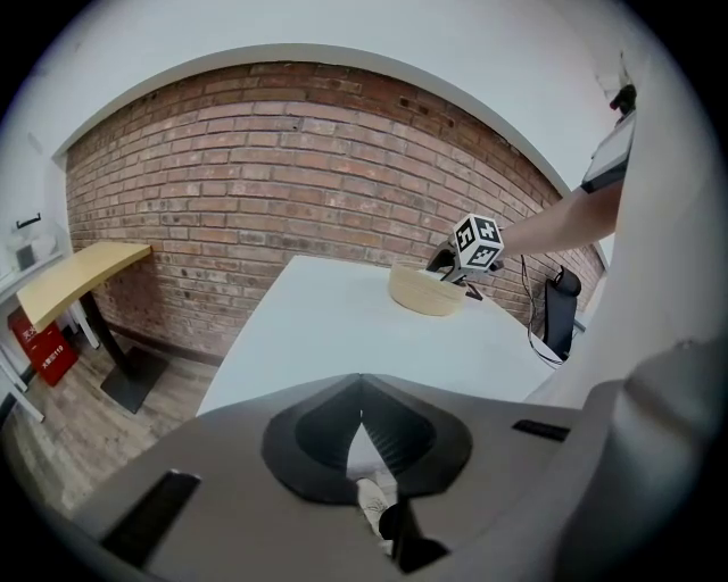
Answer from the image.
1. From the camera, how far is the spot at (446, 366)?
Depth: 26.9 centimeters.
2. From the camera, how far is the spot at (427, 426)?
Depth: 5.2 centimeters.
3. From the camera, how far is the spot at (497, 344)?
Depth: 35.2 centimeters.
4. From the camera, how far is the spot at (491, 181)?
Depth: 57.4 centimeters.
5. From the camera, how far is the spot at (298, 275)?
Depth: 46.2 centimeters.
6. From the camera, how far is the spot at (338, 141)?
Depth: 46.1 centimeters.
